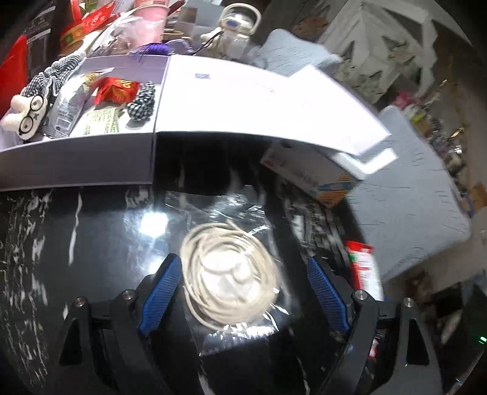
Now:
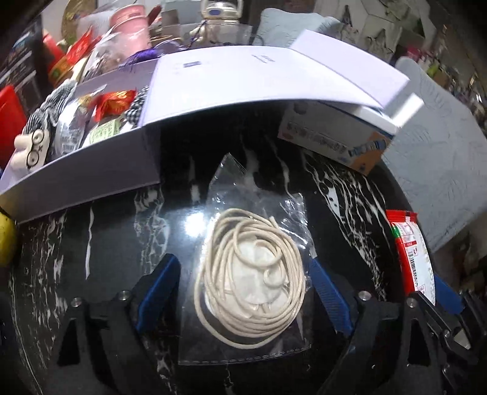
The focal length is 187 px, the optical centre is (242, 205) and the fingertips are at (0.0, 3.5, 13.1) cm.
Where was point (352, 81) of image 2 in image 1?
[336, 126]
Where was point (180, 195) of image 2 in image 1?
[168, 200]
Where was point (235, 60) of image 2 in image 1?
[240, 83]
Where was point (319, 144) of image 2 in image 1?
[294, 176]
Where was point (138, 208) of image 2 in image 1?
[128, 204]
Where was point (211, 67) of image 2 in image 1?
[219, 84]
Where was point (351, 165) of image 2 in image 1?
[319, 198]
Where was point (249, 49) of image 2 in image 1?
[253, 73]
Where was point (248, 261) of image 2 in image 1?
[230, 266]
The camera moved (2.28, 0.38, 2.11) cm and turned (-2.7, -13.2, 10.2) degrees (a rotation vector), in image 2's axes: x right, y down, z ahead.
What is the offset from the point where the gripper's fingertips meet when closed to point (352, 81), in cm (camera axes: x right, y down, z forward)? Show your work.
In image 1: (336, 126)
Lens distortion: too large to triangulate
Depth ≈ 16.1 cm
Right of the camera ≈ 13.5 cm
Down from the camera ≈ -15.2 cm
From the fingertips = (right, down, depth) − fingertips = (13.5, -15.2, 16.1) − (0.0, 3.5, 13.1) = (13.5, -18.7, 3.0) cm
Between the fingers? no
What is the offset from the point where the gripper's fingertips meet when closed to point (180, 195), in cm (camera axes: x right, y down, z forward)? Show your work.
In image 1: (168, 200)
Lens distortion: small
With the camera's turn undone = (168, 200) rotated by (2.7, 13.2, -10.2) degrees = (214, 200)
Shift in x = 214 − 180 = 34 px
Pixels from centre = 214 − 242 = -28 px
Depth = (focal length × move right − pixels from centre × move ahead) ÷ shift = (187 × 2.28 − (-28) × 2.11) ÷ 34 = (426.36 − (-59.08)) ÷ 34 = 485.44 ÷ 34 = 14.3 cm
Right of the camera ≈ -5.0 cm
Down from the camera ≈ -0.7 cm
From the fingertips = (right, down, depth) − fingertips = (-5.0, -0.7, 14.3) − (0.0, 3.5, 13.1) = (-5.0, -4.2, 1.2) cm
Between the fingers? no
